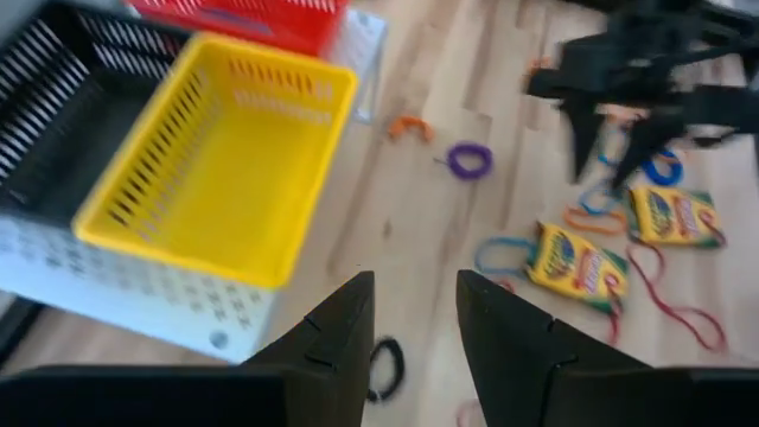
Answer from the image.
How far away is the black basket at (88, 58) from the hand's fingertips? 323 millimetres
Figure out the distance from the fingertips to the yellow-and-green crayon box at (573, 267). 355 millimetres
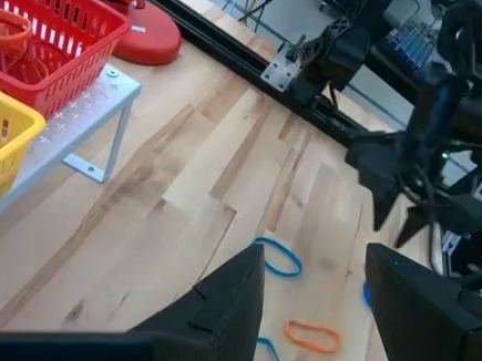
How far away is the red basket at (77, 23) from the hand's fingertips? 276 millimetres
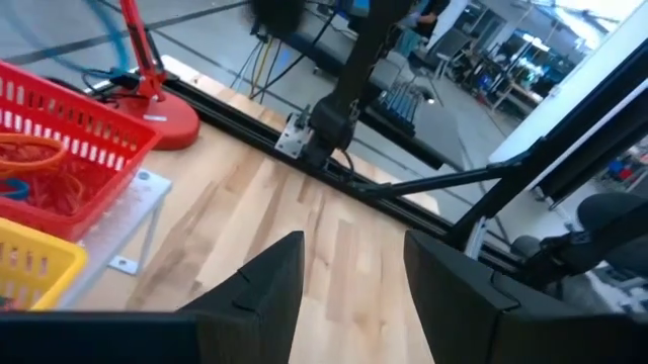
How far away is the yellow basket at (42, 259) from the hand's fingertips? 167 millimetres
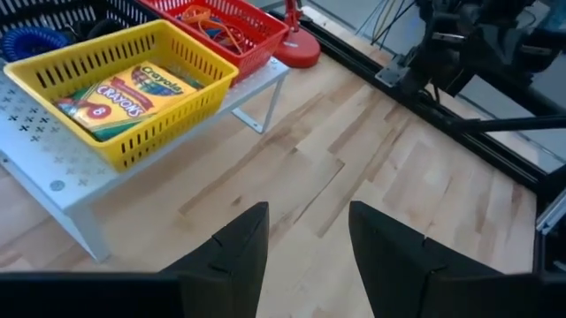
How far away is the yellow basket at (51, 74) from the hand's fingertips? 264 millimetres
